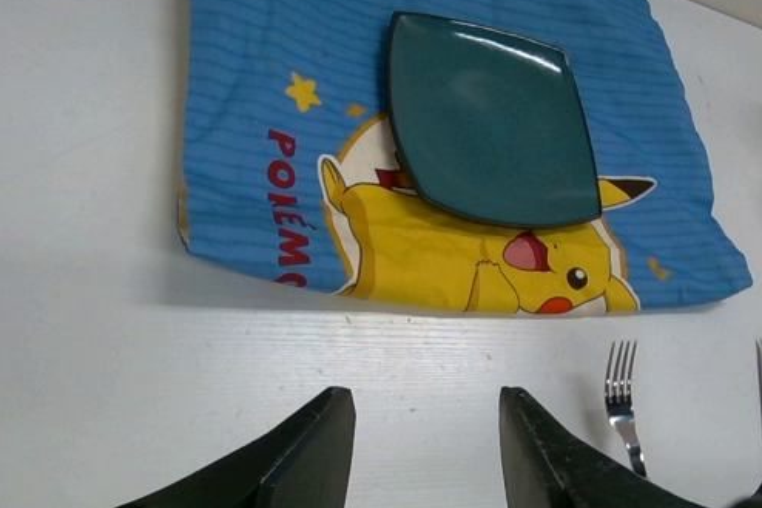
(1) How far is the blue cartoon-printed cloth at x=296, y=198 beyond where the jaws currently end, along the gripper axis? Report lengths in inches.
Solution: Close to 9.2 inches.
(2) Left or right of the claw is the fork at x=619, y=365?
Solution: Right.
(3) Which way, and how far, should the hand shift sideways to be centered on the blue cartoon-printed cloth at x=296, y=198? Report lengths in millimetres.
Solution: 91 millimetres left, approximately.
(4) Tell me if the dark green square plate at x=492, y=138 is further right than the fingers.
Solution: Yes.
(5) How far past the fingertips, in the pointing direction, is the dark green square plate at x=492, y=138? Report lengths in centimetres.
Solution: Around 33.2 centimetres to go.
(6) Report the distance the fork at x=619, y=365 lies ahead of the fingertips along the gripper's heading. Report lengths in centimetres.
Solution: Close to 20.3 centimetres.
